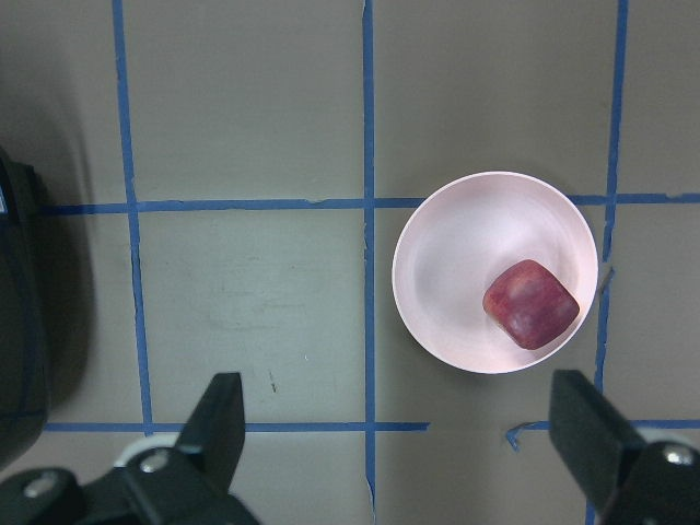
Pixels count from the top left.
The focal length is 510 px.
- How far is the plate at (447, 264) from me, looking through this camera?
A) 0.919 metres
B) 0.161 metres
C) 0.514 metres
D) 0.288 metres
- C
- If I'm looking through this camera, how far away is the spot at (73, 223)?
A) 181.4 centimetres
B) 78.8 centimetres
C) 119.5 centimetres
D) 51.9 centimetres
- D
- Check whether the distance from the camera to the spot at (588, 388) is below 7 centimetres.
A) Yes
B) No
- B
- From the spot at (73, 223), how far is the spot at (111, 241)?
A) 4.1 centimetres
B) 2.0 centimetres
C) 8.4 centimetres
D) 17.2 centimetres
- A
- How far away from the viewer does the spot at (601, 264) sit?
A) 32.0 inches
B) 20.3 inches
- B
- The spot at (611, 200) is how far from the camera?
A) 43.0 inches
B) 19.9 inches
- B
